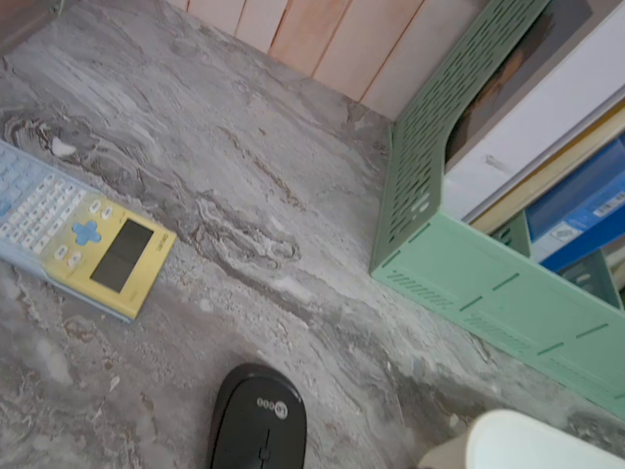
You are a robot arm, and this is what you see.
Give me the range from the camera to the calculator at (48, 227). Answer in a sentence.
Measured from the camera, the calculator at (48, 227) is 245mm away.
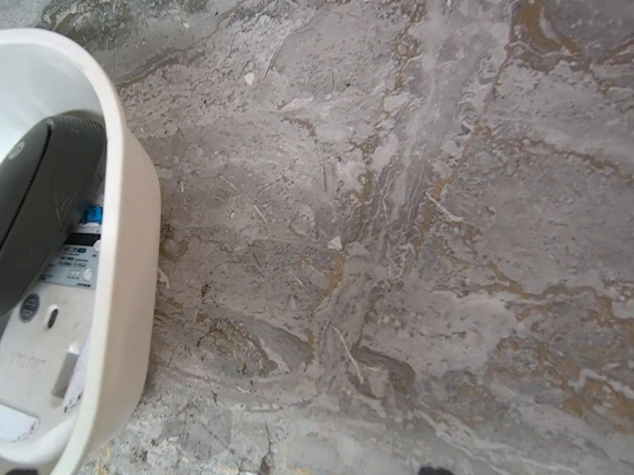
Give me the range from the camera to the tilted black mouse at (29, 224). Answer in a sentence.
Measured from the camera, the tilted black mouse at (29, 224) is 139mm away.
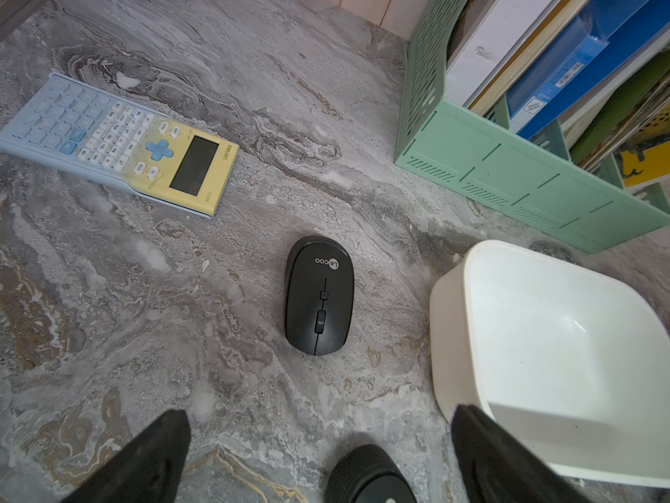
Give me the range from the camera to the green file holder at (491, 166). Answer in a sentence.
Measured from the camera, the green file holder at (491, 166) is 327mm away.
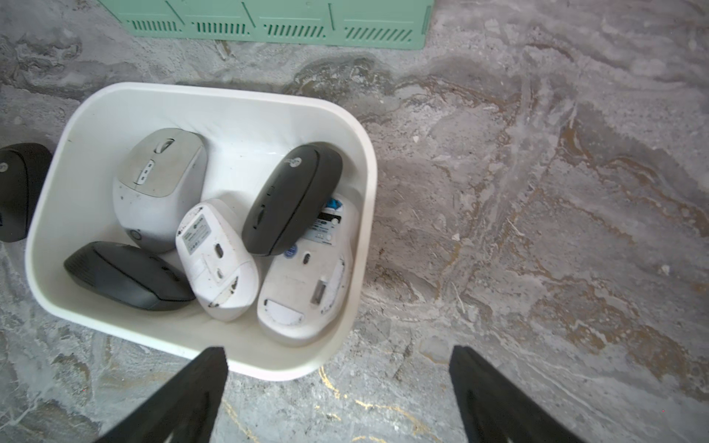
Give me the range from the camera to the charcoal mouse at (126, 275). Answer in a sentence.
Measured from the camera, the charcoal mouse at (126, 275) is 176mm away.
